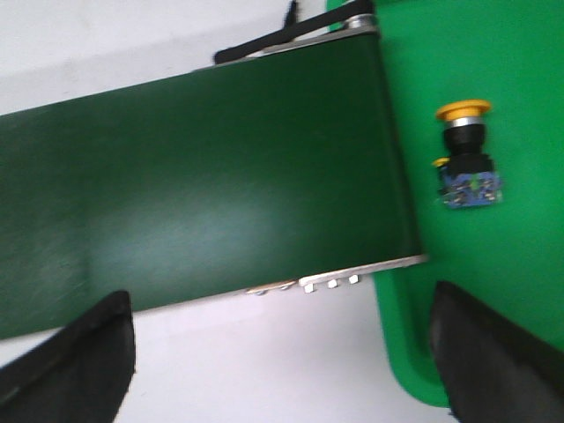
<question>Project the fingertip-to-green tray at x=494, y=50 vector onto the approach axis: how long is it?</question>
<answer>27.7 cm</answer>
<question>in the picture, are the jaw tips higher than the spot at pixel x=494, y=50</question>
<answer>No</answer>
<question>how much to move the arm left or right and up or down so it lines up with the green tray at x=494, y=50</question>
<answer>Right 16.9 cm, up 6.1 cm</answer>
